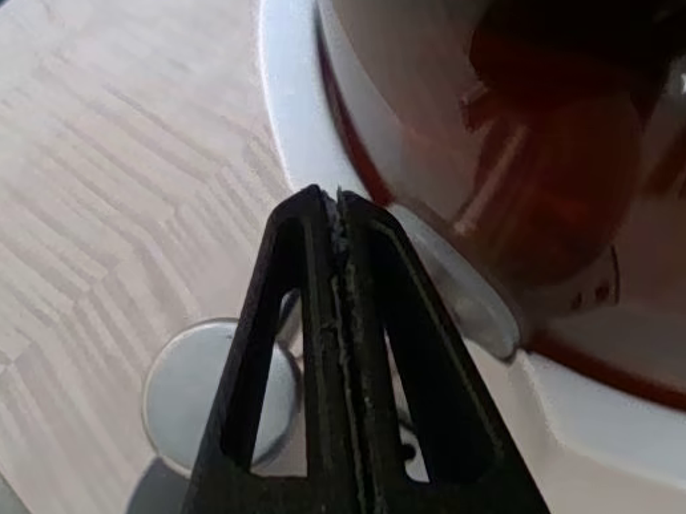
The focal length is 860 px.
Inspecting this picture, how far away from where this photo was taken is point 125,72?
0.465 m

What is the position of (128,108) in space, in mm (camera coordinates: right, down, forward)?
(-118, -82, 456)

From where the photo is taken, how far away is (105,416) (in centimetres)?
39.5

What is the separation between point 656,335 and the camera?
13.2 centimetres

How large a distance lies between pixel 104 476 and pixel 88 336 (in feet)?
0.227

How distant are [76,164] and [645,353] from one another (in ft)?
1.215

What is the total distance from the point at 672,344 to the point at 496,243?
30 millimetres

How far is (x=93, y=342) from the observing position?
16.11 inches

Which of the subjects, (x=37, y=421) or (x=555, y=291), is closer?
(x=555, y=291)

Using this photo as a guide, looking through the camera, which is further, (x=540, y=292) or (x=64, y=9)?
(x=64, y=9)

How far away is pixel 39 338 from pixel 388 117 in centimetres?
32.8

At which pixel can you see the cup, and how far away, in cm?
(181, 393), 13.0 cm

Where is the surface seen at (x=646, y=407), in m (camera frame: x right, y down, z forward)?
(0.049, 0.025, 0.145)

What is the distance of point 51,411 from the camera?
399mm

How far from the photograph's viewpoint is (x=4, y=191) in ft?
1.470

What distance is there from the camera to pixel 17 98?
0.470m

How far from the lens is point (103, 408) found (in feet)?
1.300

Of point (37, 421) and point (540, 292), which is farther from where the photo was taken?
point (37, 421)
